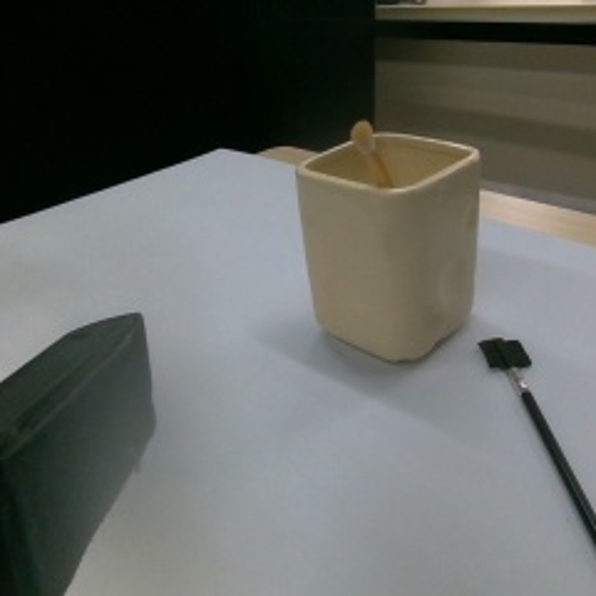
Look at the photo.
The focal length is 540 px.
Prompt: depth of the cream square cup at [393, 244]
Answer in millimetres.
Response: ~270 mm

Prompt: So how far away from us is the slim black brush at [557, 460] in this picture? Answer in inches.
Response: ~9.8 in

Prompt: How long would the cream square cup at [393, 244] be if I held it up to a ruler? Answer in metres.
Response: ~0.137 m

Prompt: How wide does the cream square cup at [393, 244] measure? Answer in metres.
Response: ~0.097 m

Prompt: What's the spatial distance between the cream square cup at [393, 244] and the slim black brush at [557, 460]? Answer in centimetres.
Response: ~12.8 cm

